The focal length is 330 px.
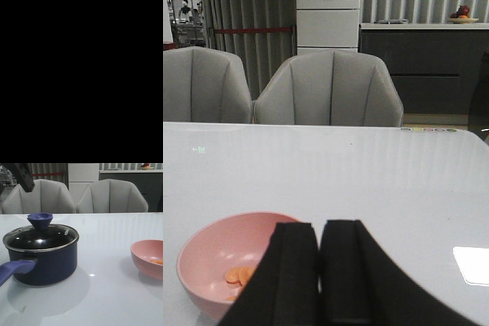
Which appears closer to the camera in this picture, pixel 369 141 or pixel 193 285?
pixel 193 285

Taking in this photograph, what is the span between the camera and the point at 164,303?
0.35 meters

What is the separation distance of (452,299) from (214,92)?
1068 mm

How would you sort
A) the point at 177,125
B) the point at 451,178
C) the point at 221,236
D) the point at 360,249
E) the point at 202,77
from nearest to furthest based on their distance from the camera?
the point at 360,249
the point at 221,236
the point at 451,178
the point at 177,125
the point at 202,77

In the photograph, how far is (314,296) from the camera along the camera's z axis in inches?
3.21

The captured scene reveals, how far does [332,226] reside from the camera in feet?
0.37

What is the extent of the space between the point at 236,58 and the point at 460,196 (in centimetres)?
97.1

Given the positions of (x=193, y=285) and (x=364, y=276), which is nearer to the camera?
(x=364, y=276)

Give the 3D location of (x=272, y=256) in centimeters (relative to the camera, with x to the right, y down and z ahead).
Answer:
(-1.5, 2.6, 9.4)

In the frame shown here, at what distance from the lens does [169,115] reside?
1.20 m

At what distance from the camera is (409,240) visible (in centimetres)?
45.8

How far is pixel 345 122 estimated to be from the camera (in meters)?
1.25

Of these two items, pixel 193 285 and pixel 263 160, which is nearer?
pixel 193 285

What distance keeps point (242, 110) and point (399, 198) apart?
739mm

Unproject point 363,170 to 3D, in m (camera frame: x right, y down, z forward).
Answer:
(0.073, 0.015, 0.659)

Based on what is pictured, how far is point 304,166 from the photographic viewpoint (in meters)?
0.68

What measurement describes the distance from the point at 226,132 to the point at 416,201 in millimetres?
544

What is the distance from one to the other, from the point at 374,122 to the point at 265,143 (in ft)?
1.65

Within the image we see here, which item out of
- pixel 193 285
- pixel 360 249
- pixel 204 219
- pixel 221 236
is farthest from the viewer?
pixel 204 219

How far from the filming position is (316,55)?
1.25m

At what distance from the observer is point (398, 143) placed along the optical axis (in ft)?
2.63

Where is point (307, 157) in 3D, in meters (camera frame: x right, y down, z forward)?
(-0.041, -0.011, 0.722)

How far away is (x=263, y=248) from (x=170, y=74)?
101.8cm
